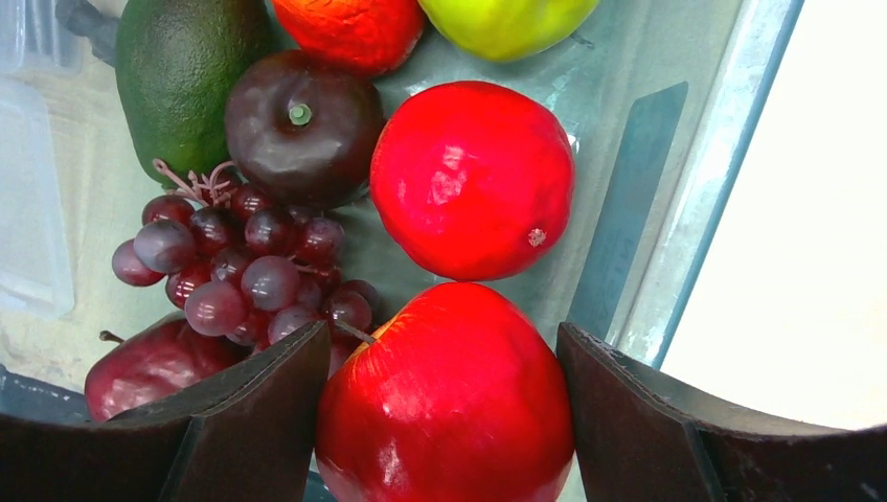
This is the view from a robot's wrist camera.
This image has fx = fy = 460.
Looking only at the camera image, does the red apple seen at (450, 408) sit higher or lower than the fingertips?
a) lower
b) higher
a
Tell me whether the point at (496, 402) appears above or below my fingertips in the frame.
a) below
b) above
a
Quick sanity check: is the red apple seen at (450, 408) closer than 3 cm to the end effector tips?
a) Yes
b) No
b
